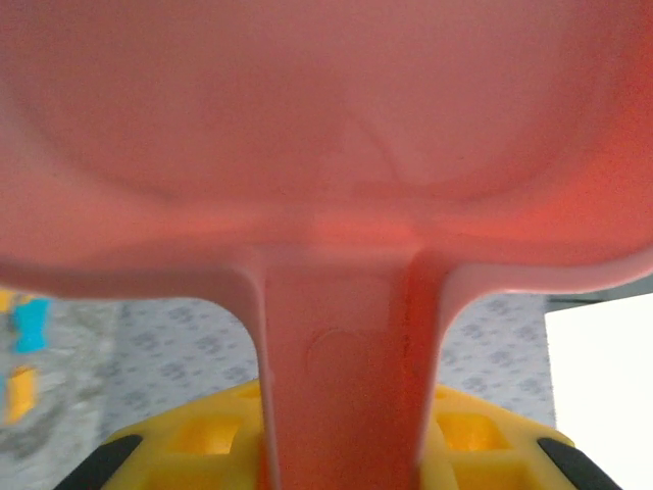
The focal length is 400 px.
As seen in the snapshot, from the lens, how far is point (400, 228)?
0.245 feet

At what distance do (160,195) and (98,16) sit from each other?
3.5cm

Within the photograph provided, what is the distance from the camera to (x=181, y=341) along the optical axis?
0.817 meters

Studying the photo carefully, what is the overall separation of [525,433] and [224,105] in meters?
0.080

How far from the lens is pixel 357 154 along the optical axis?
85mm

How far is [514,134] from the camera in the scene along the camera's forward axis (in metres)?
0.085

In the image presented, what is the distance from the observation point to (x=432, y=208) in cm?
8.3

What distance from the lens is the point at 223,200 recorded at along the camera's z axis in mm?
85

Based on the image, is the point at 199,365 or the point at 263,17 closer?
the point at 263,17

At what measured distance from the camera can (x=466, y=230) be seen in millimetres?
76

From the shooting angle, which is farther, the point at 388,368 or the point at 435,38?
the point at 435,38

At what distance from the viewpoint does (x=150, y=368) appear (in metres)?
0.795

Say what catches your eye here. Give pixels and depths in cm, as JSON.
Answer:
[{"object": "dustpan", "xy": [327, 133], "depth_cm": 8.4}]

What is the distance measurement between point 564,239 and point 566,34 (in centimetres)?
4.5

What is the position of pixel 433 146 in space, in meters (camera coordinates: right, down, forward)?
(0.022, -0.021, 0.085)

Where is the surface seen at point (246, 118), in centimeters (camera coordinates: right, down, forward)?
(-1.7, -2.6, 8.2)

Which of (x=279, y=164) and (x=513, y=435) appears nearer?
(x=513, y=435)

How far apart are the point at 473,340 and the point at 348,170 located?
0.900m
